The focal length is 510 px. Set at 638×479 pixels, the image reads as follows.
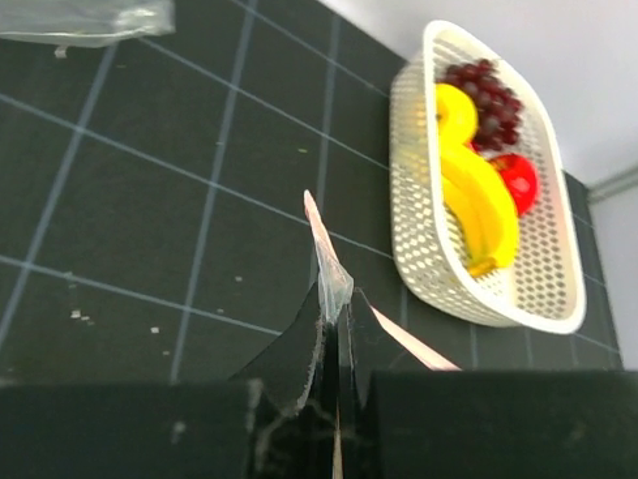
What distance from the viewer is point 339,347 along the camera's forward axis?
0.108 m

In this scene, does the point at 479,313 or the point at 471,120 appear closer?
the point at 479,313

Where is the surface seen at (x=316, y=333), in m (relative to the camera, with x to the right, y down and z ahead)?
(0.000, 0.020, 0.108)

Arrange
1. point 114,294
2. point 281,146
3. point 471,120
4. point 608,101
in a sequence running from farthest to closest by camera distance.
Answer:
point 608,101 > point 471,120 > point 281,146 > point 114,294

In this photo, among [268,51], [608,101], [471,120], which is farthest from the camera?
[608,101]

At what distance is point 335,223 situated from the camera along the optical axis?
48.7 cm

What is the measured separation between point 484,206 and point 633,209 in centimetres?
47.5

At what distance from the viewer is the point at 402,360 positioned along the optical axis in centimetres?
9.1

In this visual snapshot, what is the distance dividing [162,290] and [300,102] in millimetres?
250

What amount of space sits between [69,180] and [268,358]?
310mm

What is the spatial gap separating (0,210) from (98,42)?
148mm

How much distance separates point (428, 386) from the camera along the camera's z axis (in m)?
0.034

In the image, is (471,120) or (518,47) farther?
(518,47)

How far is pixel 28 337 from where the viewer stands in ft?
1.008

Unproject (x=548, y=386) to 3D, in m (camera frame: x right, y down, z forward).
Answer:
(0.015, 0.010, 0.033)

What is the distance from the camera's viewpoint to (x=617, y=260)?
2.754ft

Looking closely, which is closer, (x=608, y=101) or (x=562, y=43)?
(x=562, y=43)

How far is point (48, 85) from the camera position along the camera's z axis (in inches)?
14.55

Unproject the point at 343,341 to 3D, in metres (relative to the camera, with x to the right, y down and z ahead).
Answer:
(0.005, 0.022, 0.109)

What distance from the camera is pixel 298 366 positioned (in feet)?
0.294

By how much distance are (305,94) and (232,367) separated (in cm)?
29.0

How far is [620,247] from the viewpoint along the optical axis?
33.39 inches
